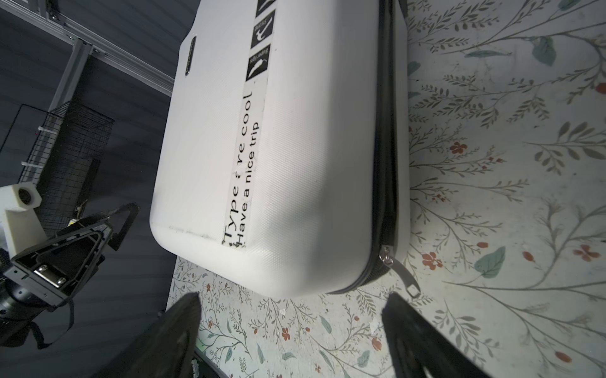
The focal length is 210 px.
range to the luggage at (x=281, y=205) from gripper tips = 5.3 cm
